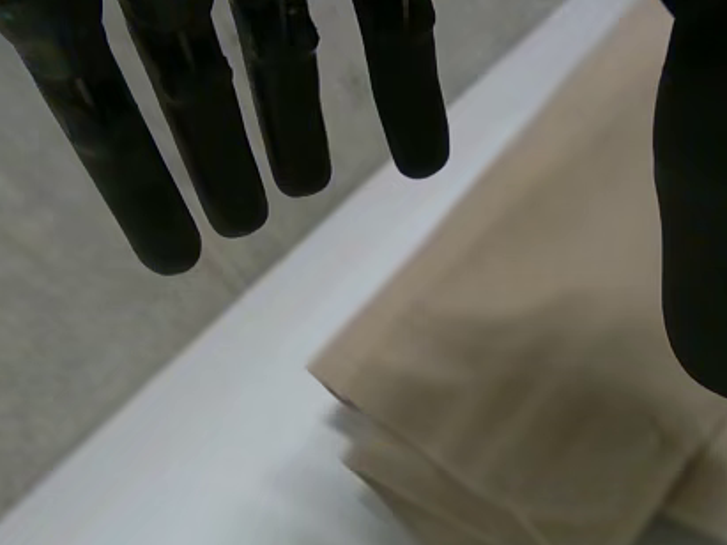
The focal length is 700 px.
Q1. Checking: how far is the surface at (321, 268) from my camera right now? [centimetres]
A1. It's about 55.7 cm away.

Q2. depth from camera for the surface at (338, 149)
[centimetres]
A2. Somewhere near 66.1 cm.

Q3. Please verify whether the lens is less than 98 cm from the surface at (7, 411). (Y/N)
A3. Y

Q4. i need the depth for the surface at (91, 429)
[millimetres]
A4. Roughly 536 mm.

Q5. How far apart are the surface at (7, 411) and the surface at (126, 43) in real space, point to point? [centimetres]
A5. I get 29.5 cm.

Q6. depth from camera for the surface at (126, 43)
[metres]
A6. The surface at (126, 43) sits about 0.564 m away.

